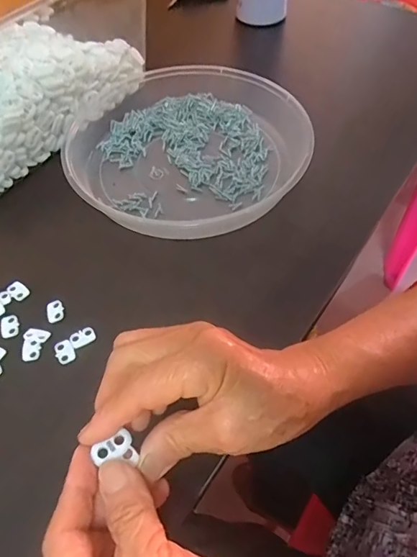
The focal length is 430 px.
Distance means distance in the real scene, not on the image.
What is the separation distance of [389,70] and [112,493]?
74.4 cm

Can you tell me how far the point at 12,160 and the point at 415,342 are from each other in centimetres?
38.3

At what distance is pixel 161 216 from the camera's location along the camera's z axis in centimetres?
40.2

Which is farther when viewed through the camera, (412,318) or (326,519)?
(326,519)

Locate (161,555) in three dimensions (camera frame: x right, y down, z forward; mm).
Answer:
(-20, 117, 184)

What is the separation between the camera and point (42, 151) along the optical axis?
0.454 m

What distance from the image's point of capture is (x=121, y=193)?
0.421 meters

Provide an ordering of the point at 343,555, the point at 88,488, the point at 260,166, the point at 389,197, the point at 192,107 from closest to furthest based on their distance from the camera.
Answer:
the point at 88,488 → the point at 343,555 → the point at 260,166 → the point at 192,107 → the point at 389,197

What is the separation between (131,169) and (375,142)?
57.5 centimetres

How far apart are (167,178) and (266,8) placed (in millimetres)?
368

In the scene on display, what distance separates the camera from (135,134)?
0.472 m

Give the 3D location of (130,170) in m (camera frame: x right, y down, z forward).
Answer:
(-0.080, -0.111, 0.445)

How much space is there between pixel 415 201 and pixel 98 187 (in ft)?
3.008

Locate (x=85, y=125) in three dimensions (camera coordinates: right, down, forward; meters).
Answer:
(-0.136, -0.169, 0.478)

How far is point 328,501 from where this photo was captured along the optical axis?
77.8 cm

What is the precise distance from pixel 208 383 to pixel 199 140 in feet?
1.057

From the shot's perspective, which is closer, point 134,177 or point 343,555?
point 343,555

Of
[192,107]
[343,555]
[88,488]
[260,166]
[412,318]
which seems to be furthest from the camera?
[192,107]

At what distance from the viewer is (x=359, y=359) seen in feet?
0.822

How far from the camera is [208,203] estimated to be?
1.359 feet

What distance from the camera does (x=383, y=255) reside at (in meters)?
1.194

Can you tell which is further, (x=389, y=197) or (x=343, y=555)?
(x=389, y=197)

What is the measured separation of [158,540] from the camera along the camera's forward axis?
19.2 centimetres
